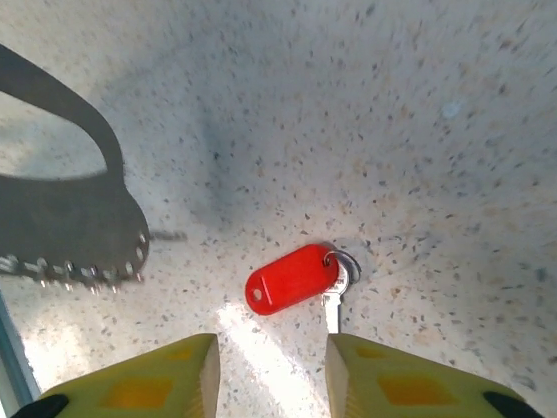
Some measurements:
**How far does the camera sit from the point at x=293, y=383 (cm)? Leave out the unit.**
17.6

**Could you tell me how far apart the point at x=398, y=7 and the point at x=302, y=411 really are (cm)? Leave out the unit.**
18.8

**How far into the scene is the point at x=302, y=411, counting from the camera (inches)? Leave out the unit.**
6.8

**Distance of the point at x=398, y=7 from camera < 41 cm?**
Yes

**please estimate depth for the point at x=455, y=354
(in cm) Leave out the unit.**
15.1

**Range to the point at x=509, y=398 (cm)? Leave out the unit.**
6.3

